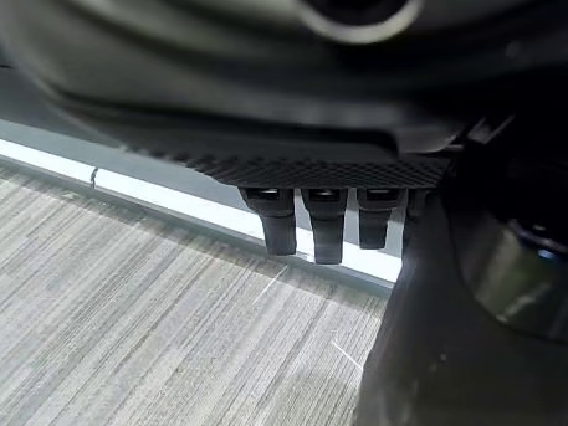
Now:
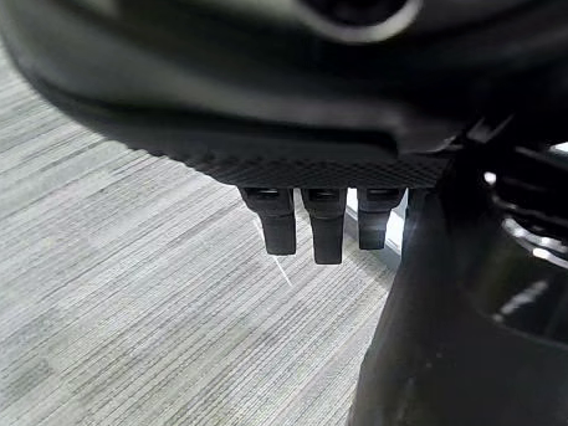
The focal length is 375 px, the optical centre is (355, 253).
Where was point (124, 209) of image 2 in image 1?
[205, 380]
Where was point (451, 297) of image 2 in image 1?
on the gripper
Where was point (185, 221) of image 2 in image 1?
[268, 370]
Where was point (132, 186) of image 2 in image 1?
[205, 352]
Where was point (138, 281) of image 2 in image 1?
out of view
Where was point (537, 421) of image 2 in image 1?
on the gripper
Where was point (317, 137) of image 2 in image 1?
on the gripper
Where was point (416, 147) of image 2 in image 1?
on the gripper
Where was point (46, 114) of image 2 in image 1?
[104, 311]
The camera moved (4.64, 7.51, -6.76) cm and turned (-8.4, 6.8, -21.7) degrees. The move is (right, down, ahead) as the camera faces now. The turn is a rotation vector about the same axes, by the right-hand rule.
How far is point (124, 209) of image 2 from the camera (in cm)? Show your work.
Same point in image 1: (205, 380)
Lens distortion: small
With the camera's turn undone = (205, 380) rotated by (8.4, -6.8, 21.7) degrees = (128, 254)
Parallax in y = 254 - 209 = 45 px
Pixels from centre = 254 - 253 = 1 px
Depth = (focal length * move down - pixels from centre * move ahead) / parallax = (375 * 7.51 - 1 * (-6.76)) / 45 = (2816.25 - (-6.76)) / 45 = 2823.01 / 45 = 62.7 cm
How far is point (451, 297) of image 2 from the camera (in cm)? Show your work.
Same point in image 1: it moves with the camera, so can't triangulate
Depth: about 6.4 cm
